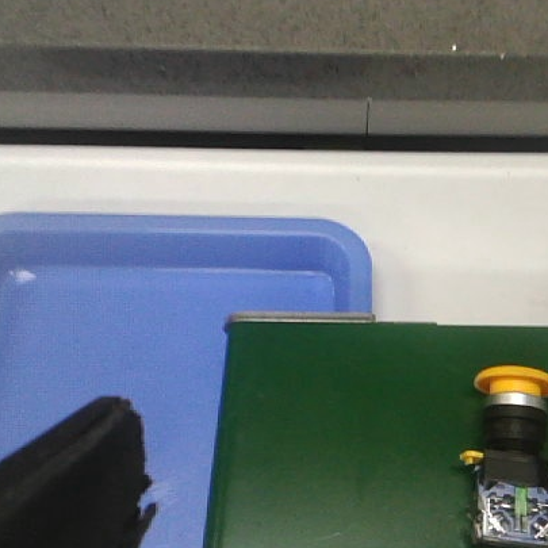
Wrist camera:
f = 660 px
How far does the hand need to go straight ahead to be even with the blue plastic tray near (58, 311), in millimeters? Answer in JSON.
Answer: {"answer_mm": 280}
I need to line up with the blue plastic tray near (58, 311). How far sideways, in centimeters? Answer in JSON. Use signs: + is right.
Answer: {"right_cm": -17.9}
